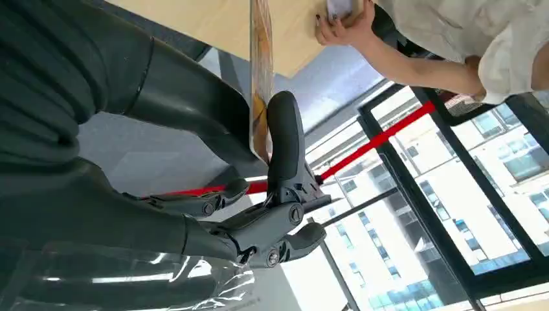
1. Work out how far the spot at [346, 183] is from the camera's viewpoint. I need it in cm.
It's 392.8cm away.
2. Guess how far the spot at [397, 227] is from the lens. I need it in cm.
It's roughly 345.6cm from the lens.
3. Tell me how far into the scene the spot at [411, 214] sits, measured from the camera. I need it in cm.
I'd say 335.5cm.
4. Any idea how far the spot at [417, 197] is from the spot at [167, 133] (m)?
They're about 2.666m apart.
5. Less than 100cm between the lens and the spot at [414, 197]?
no
